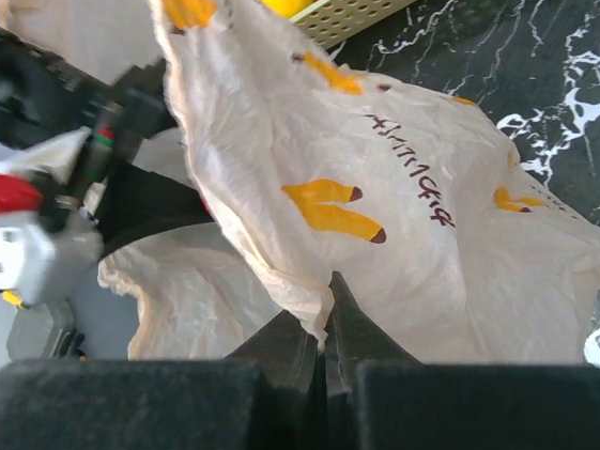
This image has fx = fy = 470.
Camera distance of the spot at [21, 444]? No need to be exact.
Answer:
3 centimetres
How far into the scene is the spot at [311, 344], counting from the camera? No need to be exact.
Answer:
9 centimetres
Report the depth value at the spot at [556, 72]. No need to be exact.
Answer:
33 centimetres
